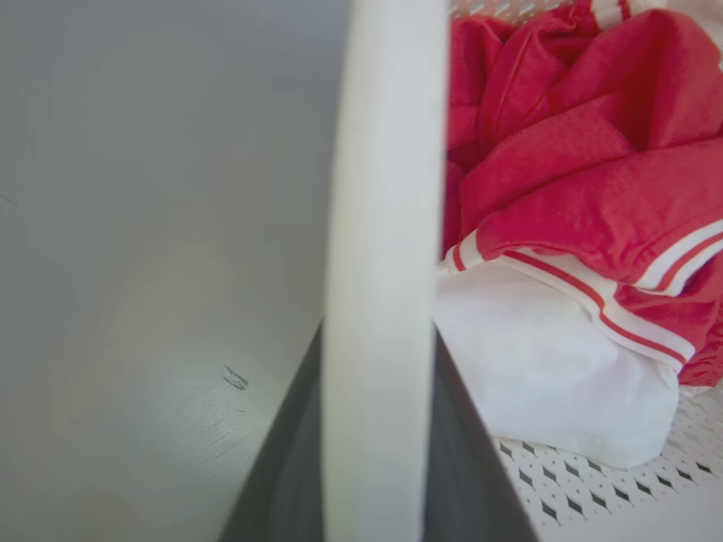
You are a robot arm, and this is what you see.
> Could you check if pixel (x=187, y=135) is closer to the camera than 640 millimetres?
Yes.
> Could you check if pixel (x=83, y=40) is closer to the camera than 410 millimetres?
Yes.
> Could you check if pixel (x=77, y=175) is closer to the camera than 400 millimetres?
Yes.
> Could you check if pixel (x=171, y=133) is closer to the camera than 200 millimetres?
No.
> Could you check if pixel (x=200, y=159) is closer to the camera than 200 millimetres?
No.
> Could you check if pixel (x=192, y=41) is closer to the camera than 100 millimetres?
No.
